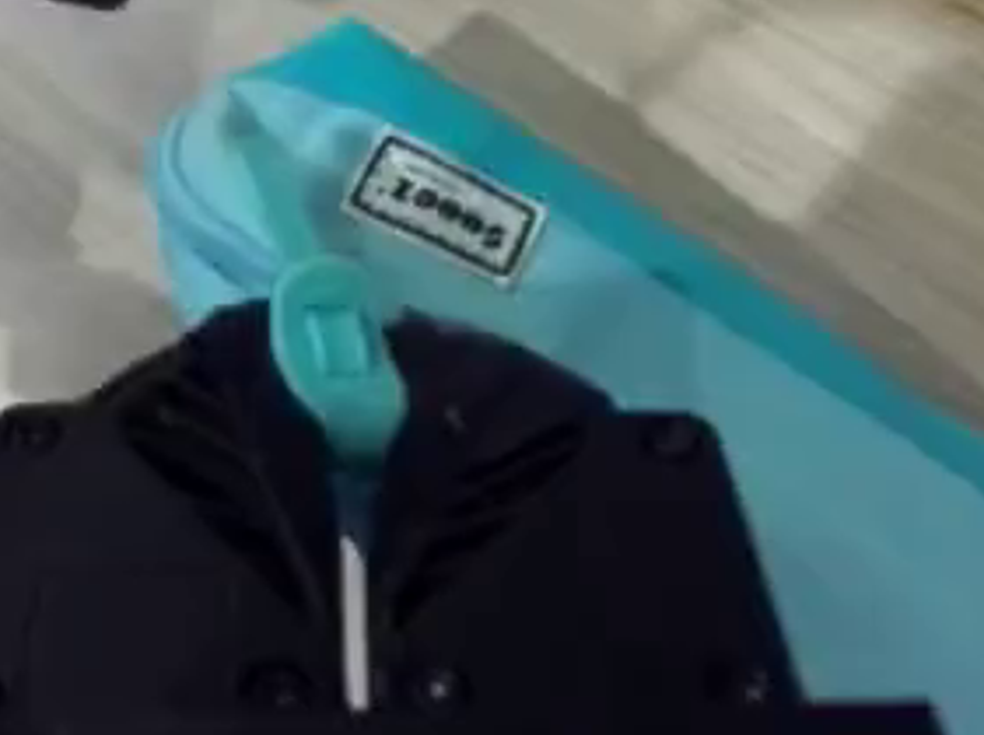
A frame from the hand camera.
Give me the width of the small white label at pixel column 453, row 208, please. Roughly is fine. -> 16 mm
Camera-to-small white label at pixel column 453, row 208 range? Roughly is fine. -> 226 mm
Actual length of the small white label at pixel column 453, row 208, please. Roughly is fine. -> 34 mm
